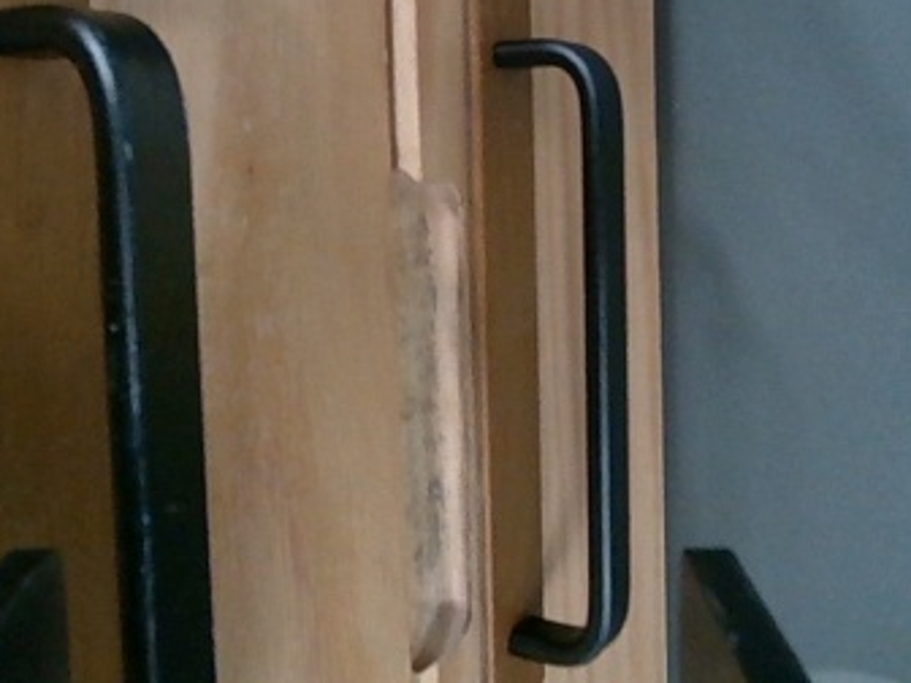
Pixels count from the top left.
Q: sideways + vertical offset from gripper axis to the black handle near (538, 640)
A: 39 mm right, 78 mm down
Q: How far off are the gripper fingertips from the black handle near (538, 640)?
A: 146 mm
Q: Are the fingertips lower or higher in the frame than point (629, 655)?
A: higher
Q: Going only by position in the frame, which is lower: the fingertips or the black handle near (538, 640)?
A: the black handle near (538, 640)
